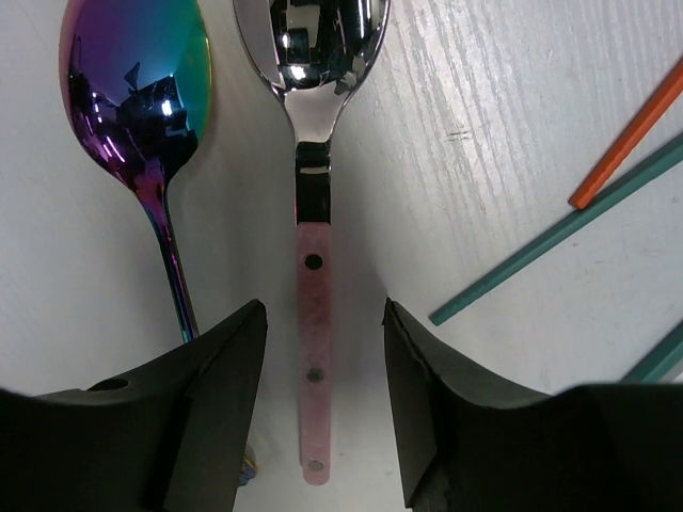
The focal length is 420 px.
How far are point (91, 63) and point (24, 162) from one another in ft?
0.161

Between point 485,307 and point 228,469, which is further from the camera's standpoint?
point 485,307

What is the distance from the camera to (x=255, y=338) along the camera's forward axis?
13.0 centimetres

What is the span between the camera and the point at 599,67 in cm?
12.6

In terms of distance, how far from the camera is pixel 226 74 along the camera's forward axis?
5.04 inches

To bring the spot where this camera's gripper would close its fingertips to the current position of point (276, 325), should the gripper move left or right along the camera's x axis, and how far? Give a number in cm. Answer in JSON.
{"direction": "left", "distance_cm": 1.9}

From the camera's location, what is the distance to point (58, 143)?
0.448ft

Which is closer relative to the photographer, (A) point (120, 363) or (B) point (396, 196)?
(B) point (396, 196)

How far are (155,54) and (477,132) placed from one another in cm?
9.9

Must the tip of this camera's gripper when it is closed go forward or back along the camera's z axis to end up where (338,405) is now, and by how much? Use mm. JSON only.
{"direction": "forward", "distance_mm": 25}

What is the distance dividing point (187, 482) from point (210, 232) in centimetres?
9.0

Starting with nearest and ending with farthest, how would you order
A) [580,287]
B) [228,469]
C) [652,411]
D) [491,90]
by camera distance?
1. [652,411]
2. [228,469]
3. [491,90]
4. [580,287]

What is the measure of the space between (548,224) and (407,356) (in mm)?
81

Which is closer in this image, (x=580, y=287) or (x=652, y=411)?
(x=652, y=411)

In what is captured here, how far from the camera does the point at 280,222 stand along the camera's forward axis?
145 millimetres

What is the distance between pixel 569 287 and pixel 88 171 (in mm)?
175

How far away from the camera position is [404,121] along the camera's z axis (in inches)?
5.21

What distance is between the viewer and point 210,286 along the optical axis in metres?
0.155

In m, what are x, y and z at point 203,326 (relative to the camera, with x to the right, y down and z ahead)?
(-0.054, 0.025, 0.161)

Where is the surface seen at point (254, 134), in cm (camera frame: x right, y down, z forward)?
(-2.8, -4.1, 13.5)

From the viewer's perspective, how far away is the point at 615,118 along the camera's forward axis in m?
0.131

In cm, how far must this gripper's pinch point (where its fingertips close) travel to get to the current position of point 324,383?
3.2

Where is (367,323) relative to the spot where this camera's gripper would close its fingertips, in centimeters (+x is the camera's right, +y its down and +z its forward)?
(1.6, 0.7, 1.0)

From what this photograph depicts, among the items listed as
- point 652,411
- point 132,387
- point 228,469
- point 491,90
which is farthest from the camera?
point 491,90

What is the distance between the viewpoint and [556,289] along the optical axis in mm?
153

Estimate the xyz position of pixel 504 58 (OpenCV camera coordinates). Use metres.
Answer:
(0.049, -0.062, 0.125)

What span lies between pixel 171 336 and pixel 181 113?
0.087 metres
